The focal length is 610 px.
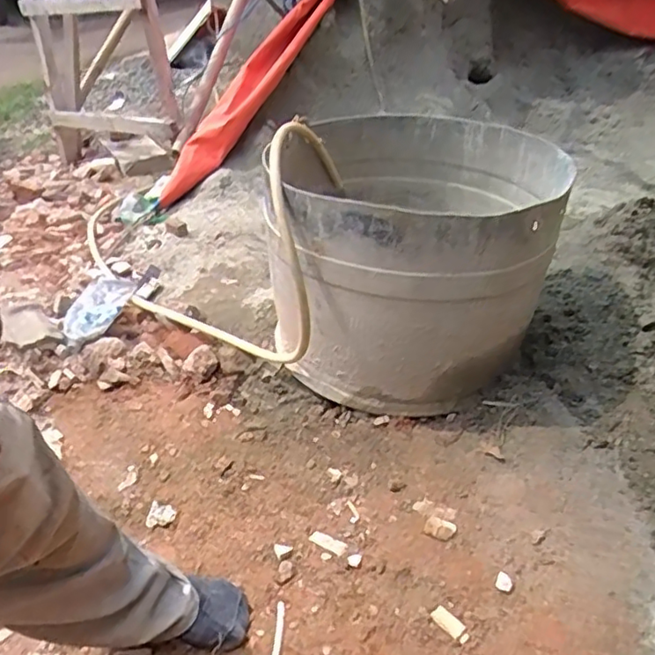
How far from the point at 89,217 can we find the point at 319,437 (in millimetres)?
1183

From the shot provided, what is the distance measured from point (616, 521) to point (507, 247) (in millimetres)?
474

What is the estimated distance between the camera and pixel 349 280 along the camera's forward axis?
40.25 inches

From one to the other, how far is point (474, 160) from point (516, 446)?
0.583 m

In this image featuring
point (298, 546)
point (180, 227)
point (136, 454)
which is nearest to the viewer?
point (298, 546)

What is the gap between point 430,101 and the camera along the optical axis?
2.042 metres

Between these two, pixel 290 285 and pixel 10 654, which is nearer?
pixel 10 654

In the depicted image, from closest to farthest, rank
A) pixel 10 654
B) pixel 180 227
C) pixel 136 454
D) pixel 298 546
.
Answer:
pixel 10 654
pixel 298 546
pixel 136 454
pixel 180 227

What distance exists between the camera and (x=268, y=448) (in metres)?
1.213

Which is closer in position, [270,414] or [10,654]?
[10,654]

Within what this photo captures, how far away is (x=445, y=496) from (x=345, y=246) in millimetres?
460

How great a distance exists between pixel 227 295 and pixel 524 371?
0.735m

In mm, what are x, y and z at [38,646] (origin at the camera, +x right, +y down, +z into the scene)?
(-418, 461, 886)

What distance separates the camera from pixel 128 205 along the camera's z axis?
1939mm

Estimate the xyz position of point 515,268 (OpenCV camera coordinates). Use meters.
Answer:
(0.313, -0.099, 1.021)

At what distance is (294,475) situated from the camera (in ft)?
3.815

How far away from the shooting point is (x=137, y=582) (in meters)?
0.869

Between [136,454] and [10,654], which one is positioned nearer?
[10,654]

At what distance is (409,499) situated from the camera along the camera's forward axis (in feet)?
3.486

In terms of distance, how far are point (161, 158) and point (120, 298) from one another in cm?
101.6

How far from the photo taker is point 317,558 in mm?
1012

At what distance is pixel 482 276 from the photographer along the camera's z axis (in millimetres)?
1002

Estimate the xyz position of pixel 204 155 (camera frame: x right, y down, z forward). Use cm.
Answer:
(-38.2, -53.5, 190.4)
